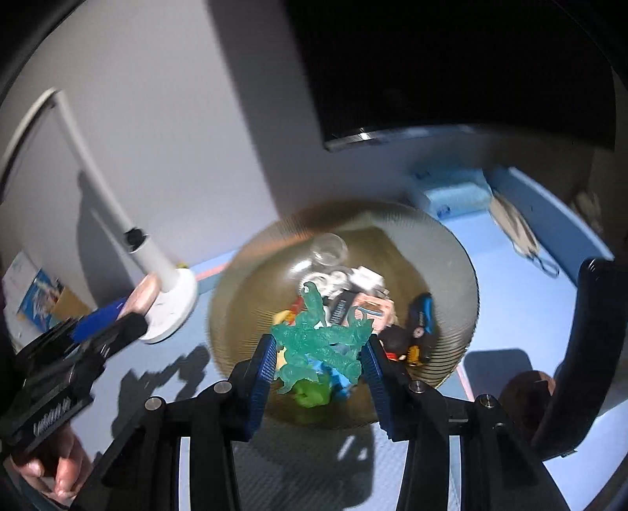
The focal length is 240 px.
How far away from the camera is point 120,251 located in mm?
387

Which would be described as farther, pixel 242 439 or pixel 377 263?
pixel 377 263

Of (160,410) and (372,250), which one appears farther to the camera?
(372,250)

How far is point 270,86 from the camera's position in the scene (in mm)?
263

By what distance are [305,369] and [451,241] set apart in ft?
0.672

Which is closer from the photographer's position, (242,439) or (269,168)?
(242,439)

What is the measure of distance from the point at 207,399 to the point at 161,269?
37.0cm

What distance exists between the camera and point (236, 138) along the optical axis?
309mm

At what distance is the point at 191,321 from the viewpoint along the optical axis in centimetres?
33.6

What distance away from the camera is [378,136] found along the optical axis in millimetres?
242

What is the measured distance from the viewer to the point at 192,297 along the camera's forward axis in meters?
0.355

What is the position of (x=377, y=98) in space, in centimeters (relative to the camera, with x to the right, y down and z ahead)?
(6.8, -19.5, 20.9)

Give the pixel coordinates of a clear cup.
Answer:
(328,248)

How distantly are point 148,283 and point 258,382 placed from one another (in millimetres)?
126

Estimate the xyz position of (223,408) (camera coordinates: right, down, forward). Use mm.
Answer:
(-31, 45, 68)

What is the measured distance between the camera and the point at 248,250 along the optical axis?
1.002 ft

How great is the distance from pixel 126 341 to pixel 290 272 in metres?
0.236

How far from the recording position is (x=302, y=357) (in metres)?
0.128
